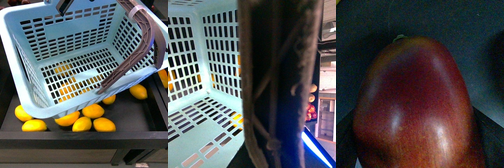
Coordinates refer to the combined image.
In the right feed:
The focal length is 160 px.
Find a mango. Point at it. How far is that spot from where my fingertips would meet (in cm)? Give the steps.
Where the fingertips would meet: at (411, 109), depth ≈ 10.0 cm
Mango: at (414, 103), depth ≈ 6.7 cm
Ahead = object depth − fingertip depth = 6.7 − 10.0 = -3.3 cm
Right of the fingertips ≈ -0.1 cm
Down from the fingertips ≈ -1.0 cm
Distance = √(ahead² + right² + down²) = √((-3.3)² + (-0.1)² + (-1.0)²) = 3.4 cm
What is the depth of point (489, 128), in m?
0.077
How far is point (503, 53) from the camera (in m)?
0.113
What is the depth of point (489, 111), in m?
0.113
